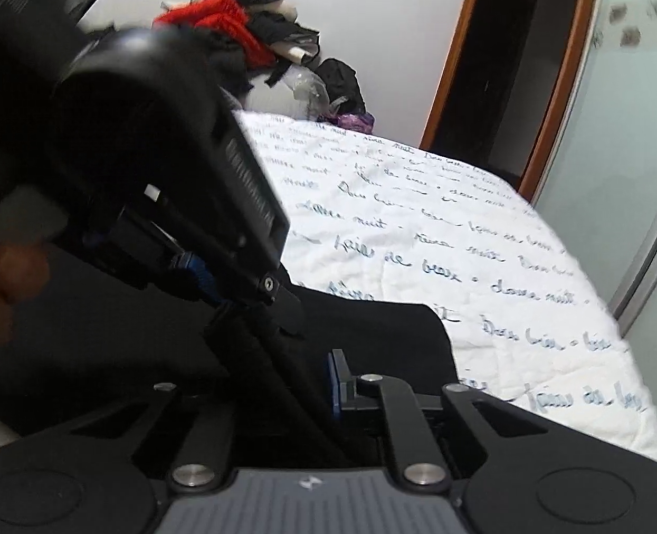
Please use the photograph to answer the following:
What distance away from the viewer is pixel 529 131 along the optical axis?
3103mm

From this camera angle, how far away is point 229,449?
0.06m

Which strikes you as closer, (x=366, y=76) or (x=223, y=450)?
(x=223, y=450)

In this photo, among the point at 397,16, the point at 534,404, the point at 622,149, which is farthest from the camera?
the point at 397,16

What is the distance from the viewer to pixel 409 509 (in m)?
0.05

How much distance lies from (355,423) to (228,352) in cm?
3.6

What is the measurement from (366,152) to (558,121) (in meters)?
1.08

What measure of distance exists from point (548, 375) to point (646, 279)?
2.157ft

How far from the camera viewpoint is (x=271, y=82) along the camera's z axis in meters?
1.96

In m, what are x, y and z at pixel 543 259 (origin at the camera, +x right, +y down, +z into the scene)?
(0.236, -0.009, 0.385)

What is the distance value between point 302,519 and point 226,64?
207.4 cm

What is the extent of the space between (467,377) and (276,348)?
0.15m

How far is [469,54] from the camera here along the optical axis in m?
2.98

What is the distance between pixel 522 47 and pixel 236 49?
2.77 meters

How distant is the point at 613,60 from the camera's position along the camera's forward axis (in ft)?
2.89

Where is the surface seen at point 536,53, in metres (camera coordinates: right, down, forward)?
(1.988, -2.010, 2.931)

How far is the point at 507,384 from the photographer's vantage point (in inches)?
8.32

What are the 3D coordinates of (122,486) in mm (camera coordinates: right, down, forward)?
(-32, 35, 48)

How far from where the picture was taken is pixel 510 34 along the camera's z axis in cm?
290.8

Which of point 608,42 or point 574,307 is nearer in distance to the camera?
point 574,307

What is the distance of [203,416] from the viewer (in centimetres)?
7.4

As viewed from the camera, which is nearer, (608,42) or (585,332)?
(585,332)

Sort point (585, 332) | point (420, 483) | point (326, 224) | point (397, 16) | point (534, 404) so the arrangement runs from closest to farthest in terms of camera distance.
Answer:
point (420, 483), point (534, 404), point (585, 332), point (326, 224), point (397, 16)
